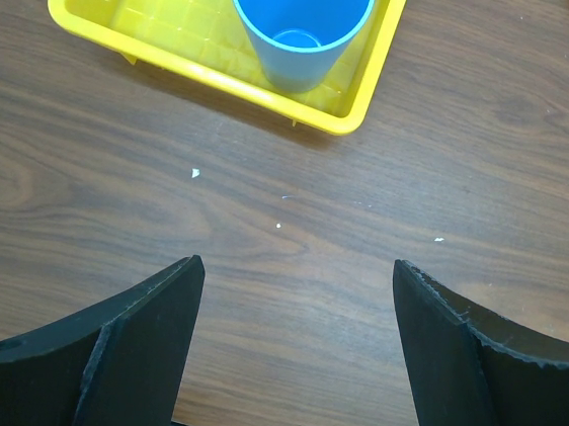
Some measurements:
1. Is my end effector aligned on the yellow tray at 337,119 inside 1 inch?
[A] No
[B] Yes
[A]
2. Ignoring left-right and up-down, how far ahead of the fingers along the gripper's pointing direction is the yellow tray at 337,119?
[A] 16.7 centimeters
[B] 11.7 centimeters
[A]
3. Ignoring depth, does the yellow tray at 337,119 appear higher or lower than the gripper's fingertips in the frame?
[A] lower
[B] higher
[B]
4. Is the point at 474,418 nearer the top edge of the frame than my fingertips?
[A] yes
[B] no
[B]
